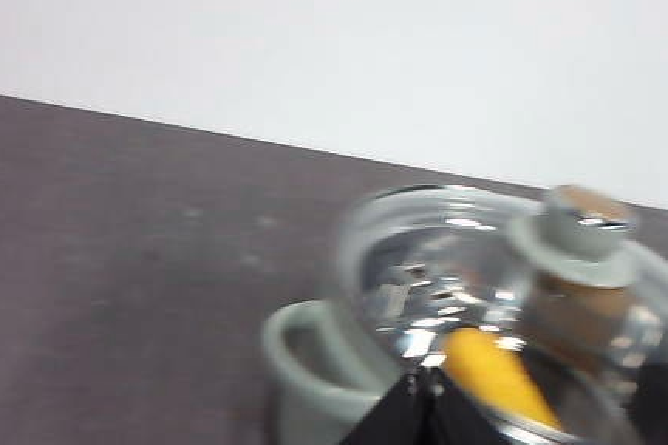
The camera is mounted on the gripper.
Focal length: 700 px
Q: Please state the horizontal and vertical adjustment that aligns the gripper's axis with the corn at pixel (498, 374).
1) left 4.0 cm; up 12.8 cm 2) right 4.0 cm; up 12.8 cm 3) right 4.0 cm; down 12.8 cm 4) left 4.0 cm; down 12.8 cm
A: 3) right 4.0 cm; down 12.8 cm
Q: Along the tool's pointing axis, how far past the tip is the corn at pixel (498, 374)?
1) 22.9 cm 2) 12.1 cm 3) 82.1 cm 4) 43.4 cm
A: 1) 22.9 cm
